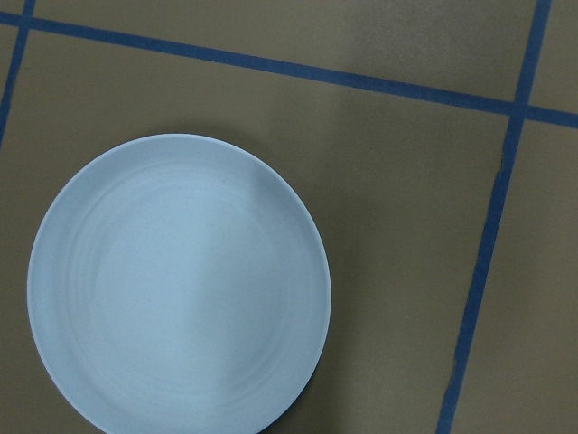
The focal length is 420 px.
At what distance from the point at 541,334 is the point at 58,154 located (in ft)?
1.287

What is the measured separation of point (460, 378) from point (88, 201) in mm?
303

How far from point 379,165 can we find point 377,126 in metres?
0.029

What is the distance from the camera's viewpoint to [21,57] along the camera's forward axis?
1.140 feet

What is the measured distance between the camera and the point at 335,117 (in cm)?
31.3

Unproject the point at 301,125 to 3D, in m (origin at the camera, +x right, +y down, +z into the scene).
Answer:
(0.008, -0.069, 0.317)

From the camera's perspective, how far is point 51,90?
0.343 m

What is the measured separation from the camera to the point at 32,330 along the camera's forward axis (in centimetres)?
31.3

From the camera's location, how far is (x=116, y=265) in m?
0.324

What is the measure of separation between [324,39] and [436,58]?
0.084m

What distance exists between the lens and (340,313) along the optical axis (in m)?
0.310

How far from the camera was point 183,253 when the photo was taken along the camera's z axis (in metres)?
0.321

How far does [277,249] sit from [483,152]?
0.537ft

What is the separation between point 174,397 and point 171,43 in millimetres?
273

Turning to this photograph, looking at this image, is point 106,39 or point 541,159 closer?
point 541,159

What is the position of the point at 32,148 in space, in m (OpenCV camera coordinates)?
(-0.213, -0.055, 0.344)

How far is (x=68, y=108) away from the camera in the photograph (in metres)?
0.341

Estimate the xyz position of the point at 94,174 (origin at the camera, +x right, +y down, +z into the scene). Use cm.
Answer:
(-14.6, -3.1, 31.2)

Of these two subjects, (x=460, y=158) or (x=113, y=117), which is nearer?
(x=460, y=158)

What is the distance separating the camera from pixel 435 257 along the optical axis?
301mm
